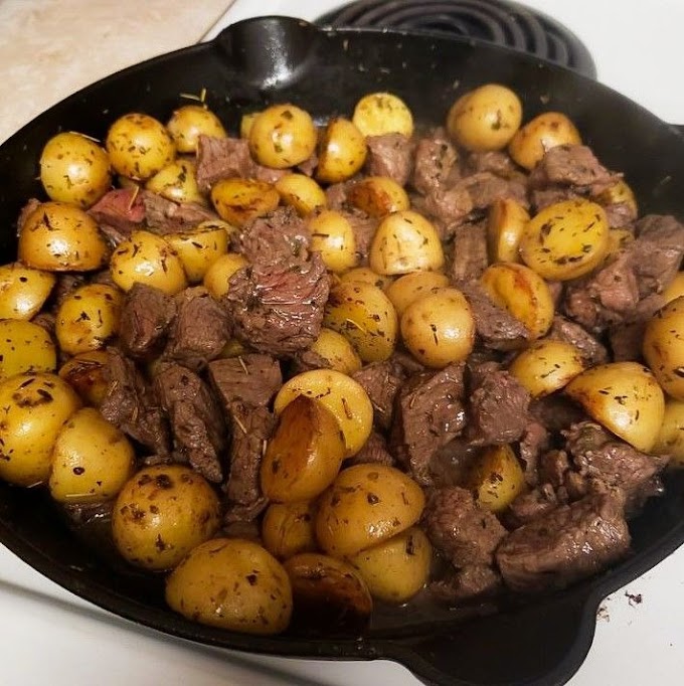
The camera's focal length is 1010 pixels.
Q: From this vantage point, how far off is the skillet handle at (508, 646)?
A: It's about 31.7 centimetres away.
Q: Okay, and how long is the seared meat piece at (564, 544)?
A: I make the seared meat piece at (564, 544) about 4.8 centimetres.
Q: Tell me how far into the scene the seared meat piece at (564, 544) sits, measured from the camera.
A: 35.8 centimetres.
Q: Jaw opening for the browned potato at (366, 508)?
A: About 4.1 centimetres, judging by the image.
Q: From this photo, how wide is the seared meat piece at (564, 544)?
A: It measures about 2.6 centimetres.
